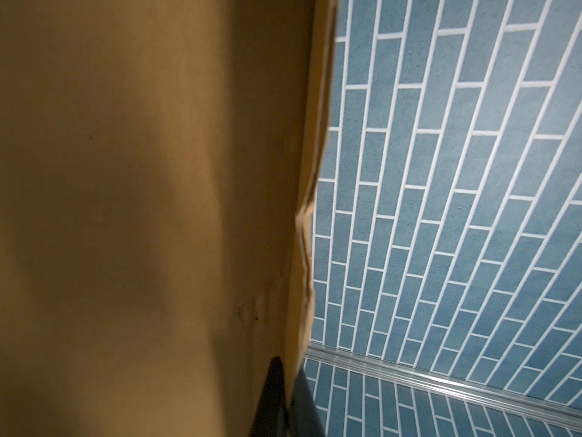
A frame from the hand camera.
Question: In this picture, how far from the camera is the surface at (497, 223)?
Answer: Maybe 0.459 m.

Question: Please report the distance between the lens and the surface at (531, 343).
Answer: About 0.547 m from the camera.

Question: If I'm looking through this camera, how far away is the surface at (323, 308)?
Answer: The camera is 0.666 m from the surface at (323, 308).

